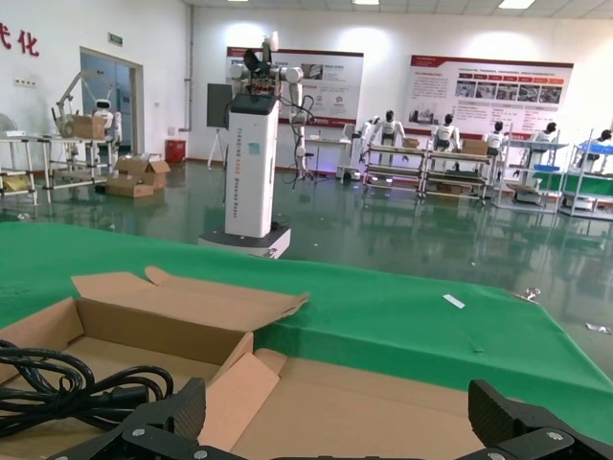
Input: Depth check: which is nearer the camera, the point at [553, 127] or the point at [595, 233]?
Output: Looking at the point at [553, 127] and the point at [595, 233], what sits nearer the lens is the point at [595, 233].
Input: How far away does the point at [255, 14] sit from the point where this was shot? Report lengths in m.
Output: Relative to the camera, the point at [255, 14] sits at a depth of 6.4 metres.
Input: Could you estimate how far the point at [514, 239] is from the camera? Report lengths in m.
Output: In this image, the depth of the point at [514, 239] is roughly 4.1 metres.
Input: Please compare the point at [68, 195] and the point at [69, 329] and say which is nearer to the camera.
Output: Depth-wise, of the point at [68, 195] and the point at [69, 329], the nearer is the point at [69, 329].
